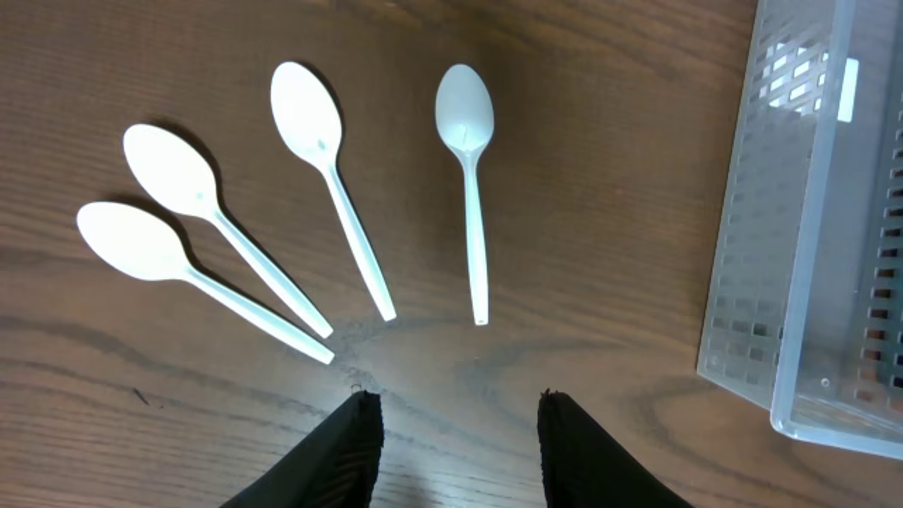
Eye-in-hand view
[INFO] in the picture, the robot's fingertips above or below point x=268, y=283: below
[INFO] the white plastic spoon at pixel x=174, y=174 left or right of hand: left
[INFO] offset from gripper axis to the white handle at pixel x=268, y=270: left by 11.6 cm, down by 6.2 cm
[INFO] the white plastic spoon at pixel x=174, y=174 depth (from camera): 27.8 cm
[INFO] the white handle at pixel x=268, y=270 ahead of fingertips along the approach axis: 18.0 cm
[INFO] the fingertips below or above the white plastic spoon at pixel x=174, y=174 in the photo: below
